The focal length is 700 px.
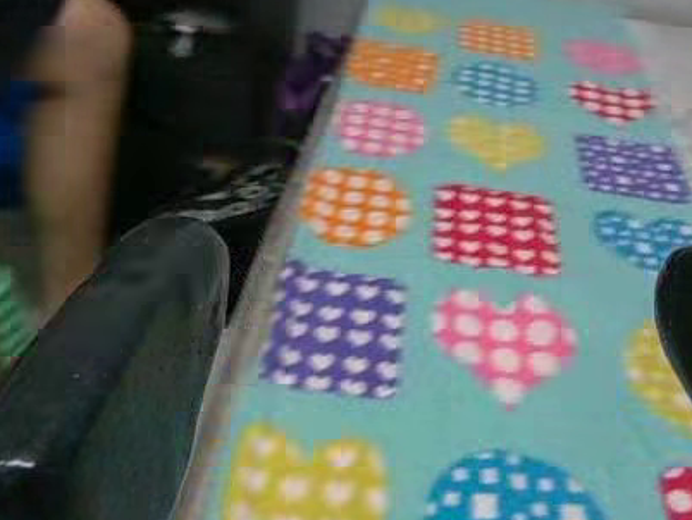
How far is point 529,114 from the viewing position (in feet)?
3.03

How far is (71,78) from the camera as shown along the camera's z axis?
881 mm

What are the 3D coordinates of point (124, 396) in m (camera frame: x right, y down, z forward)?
(-0.020, 0.013, 0.067)

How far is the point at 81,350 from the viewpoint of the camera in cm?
6.8

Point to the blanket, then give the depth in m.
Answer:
(500, 238), 0.719 m

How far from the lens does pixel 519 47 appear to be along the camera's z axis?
108.4 cm

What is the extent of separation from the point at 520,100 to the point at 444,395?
1.754ft

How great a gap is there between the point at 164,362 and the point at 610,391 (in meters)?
0.56

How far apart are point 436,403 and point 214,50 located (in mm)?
738

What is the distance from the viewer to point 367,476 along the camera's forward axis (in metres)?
0.50

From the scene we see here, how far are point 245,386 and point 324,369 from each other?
0.06m

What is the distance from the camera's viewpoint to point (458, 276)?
26.40 inches

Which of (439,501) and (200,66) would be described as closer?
(439,501)

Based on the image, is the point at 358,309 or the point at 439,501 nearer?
the point at 439,501

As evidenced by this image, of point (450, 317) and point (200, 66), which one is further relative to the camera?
point (200, 66)

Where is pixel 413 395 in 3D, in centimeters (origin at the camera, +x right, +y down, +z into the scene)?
(5.5, 10.7, 56.0)

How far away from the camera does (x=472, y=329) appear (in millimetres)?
618

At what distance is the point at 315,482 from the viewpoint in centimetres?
49.7
